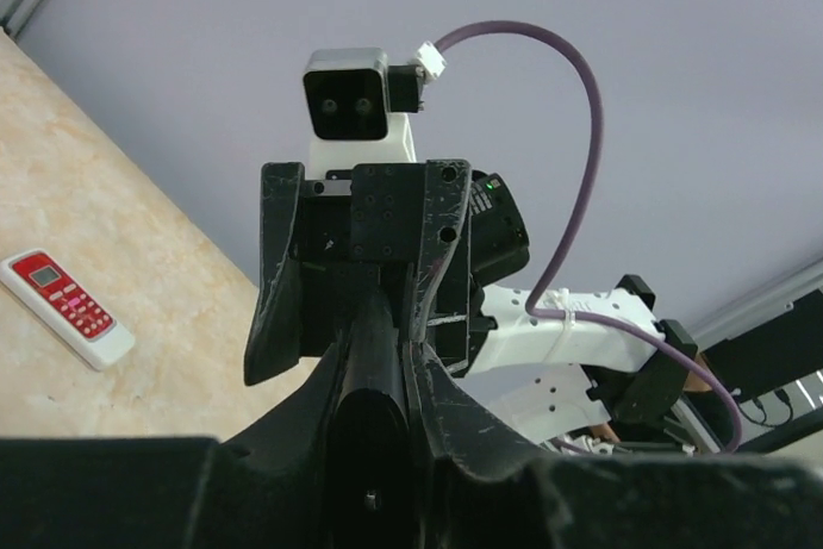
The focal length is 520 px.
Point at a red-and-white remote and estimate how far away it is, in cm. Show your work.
Pixel: (31, 274)
Edges: (14, 256), (118, 358)
Apparent size = √((118 - 14)² + (358 - 256)²) = 146 px
Physical size ≈ 13.2 cm
Distance = focal length · physical size / apparent size = 520 · 13.2 / 146 = 47.0 cm
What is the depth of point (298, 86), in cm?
72.9
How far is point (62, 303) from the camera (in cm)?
48.2
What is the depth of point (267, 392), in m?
0.67
